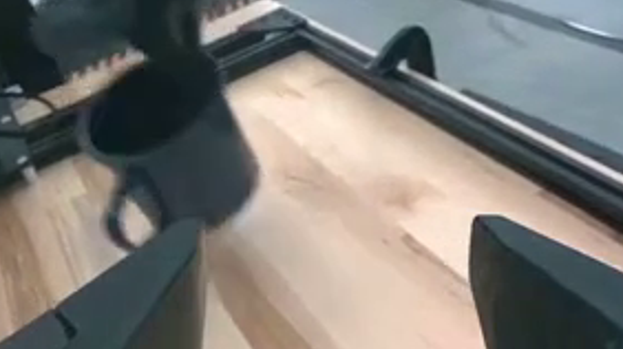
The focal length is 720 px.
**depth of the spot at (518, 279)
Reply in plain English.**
The spot at (518, 279) sits 0.093 meters from the camera.

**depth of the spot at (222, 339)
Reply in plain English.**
The spot at (222, 339) sits 0.458 meters from the camera.

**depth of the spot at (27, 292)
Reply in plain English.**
The spot at (27, 292) sits 0.537 meters from the camera.

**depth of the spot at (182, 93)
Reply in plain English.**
The spot at (182, 93) sits 0.486 meters from the camera.

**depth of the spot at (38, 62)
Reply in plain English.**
The spot at (38, 62) sits 1.011 meters from the camera.

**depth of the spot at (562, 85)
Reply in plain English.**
The spot at (562, 85) sits 2.254 meters from the camera.

